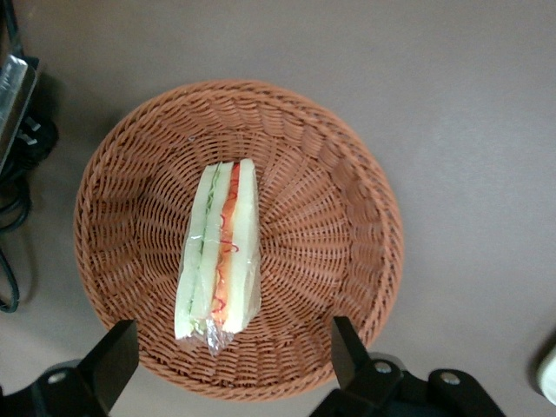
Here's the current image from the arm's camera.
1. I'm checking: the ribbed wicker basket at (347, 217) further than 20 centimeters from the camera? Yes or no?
Yes.
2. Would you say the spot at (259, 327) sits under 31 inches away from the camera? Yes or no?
Yes.
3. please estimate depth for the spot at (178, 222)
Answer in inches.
I'd say 13.1 inches.
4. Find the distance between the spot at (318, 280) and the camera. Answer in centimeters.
I'd say 33.3 centimeters.
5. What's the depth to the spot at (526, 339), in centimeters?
Maybe 33.7 centimeters.
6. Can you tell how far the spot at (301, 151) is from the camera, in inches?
About 12.2 inches.
